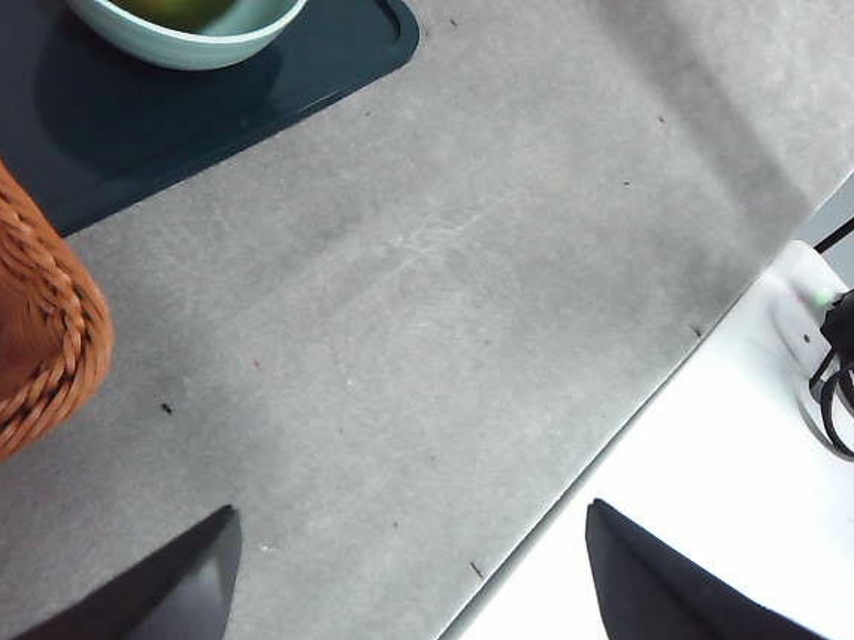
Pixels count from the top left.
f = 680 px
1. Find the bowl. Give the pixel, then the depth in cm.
(179, 38), 27 cm
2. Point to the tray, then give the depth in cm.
(317, 73), 36 cm
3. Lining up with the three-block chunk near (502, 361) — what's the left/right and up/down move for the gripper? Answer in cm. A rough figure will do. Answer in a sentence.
I can't find the three-block chunk in this picture.
